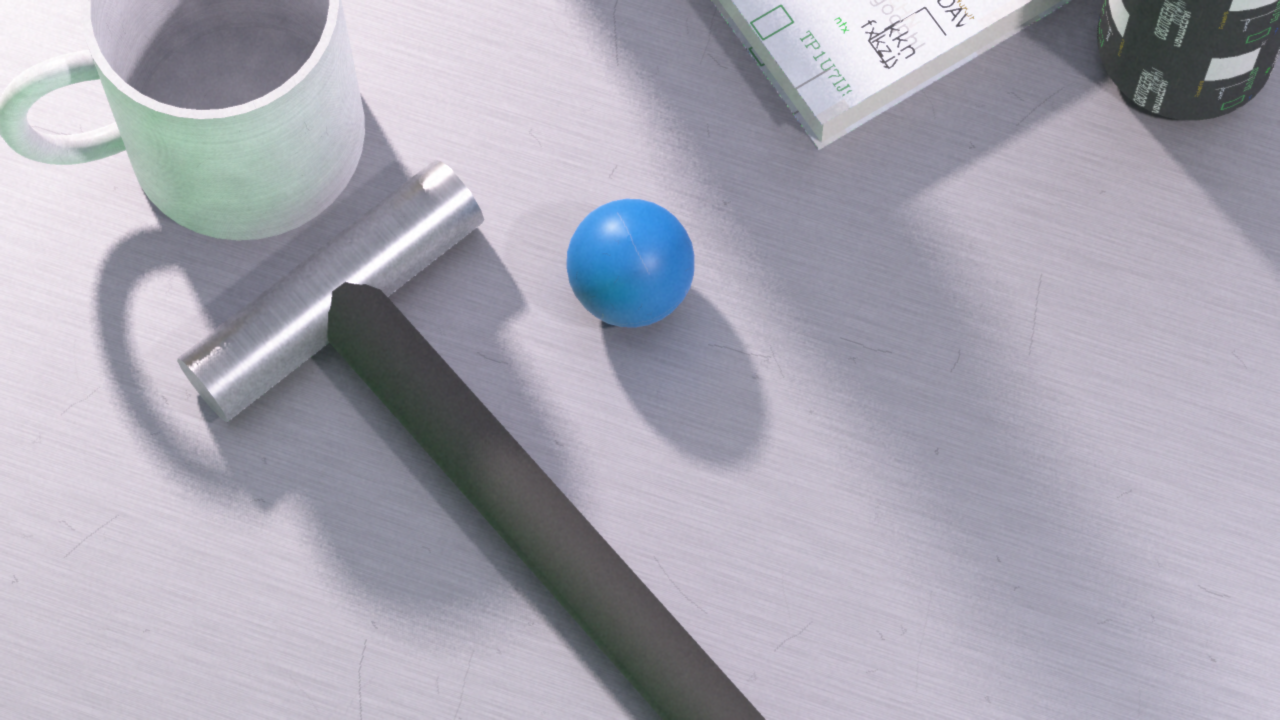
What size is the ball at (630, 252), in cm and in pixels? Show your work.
True size ≈ 4.2 cm
Edge pixels: (626, 326), (634, 199)
Size in pixels = √((634 − 626)² + (326 − 199)²) = 127 px
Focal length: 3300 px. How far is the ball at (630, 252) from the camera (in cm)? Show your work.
Distance = focal length × true size ÷ size in pixels = 3300 × 4.2 ÷ 127 = 109.1 cm
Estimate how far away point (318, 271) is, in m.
1.093
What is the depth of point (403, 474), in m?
1.095
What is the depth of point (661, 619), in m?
1.053
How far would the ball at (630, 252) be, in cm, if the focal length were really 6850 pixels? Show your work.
Distance = focal length × true size ÷ size in pixels = 6850 × 4.2 ÷ 127 = 226.5 cm
